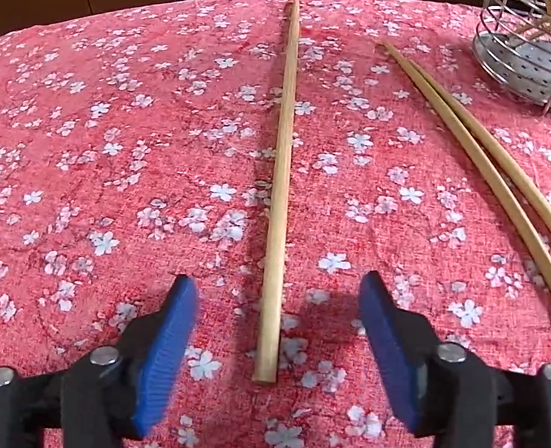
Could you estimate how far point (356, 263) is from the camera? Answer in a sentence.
Seen from the camera, point (356, 263) lies at a depth of 13.4 centimetres.

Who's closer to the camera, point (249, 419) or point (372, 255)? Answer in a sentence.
In the depth comparison of point (249, 419) and point (372, 255), the closer one is point (249, 419).

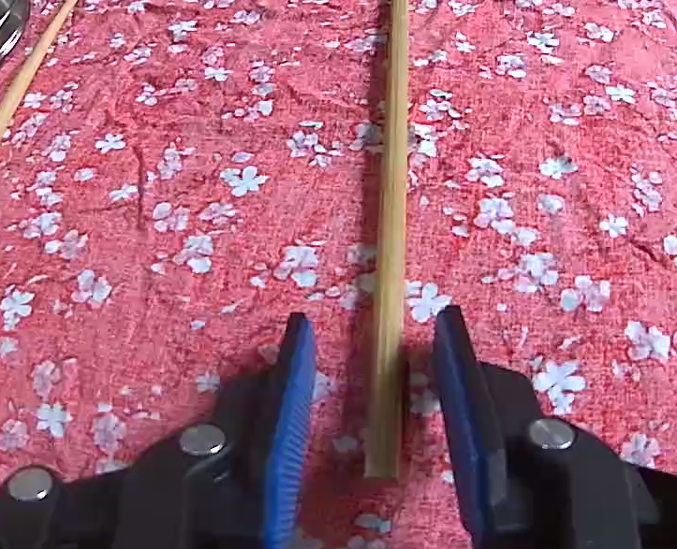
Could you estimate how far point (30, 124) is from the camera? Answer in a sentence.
Seen from the camera, point (30, 124) lies at a depth of 18.9 centimetres.

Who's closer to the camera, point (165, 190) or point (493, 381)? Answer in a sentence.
In the depth comparison of point (165, 190) and point (493, 381), the closer one is point (493, 381).

